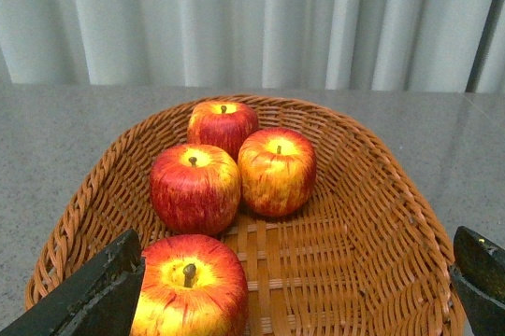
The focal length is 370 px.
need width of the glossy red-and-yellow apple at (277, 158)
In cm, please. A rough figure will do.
Best guess: 6 cm.
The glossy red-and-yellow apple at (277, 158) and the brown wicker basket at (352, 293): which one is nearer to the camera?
Going with the brown wicker basket.
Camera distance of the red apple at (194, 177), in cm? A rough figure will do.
That's 26 cm.
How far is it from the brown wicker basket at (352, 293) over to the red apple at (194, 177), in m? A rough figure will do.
Close to 0.13 m.
